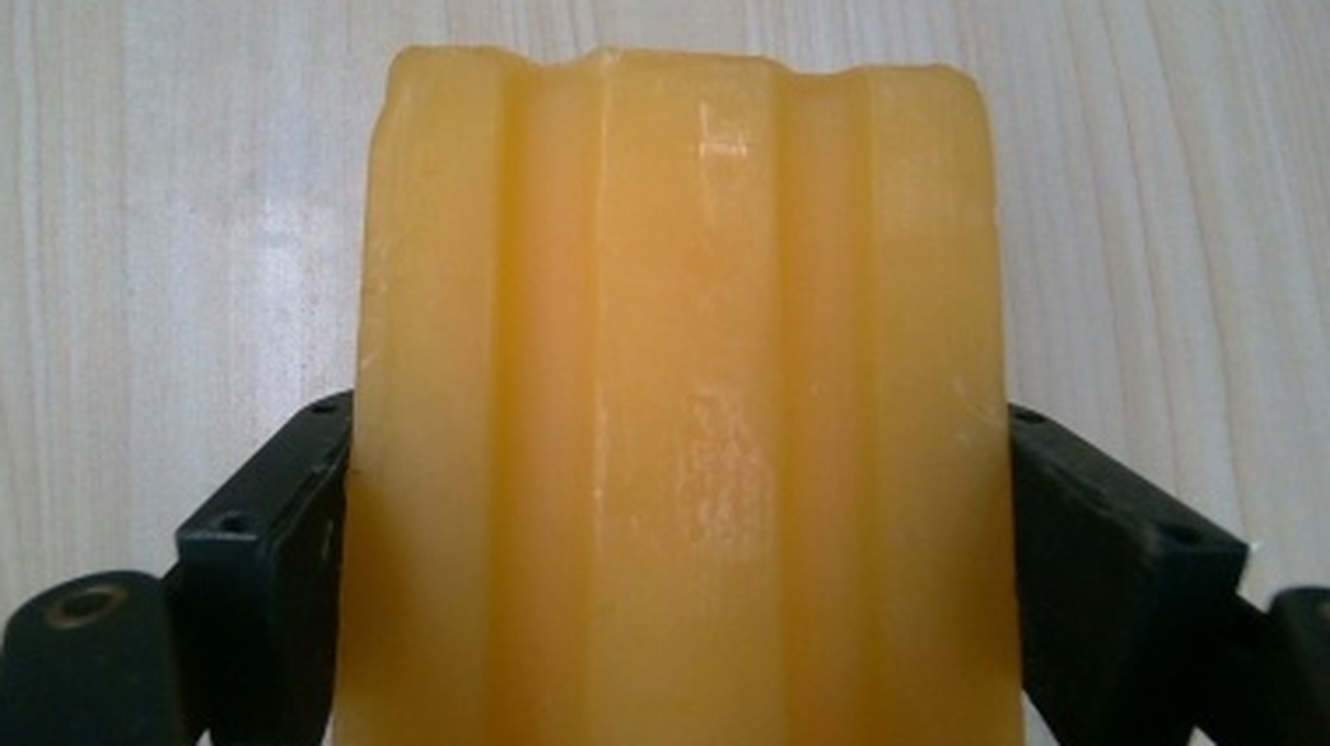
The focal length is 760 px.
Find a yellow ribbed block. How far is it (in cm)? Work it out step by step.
Pixel: (677, 600)
Edges: (358, 422), (1002, 422)
Size in the image = 1002 - 358 = 644 px
Actual size ≈ 6.6 cm
Depth = focal length × actual size / size in the image = 760 × 6.6 / 644 = 7.8 cm
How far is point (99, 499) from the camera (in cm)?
17.8
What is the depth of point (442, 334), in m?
0.077
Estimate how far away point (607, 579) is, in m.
0.073
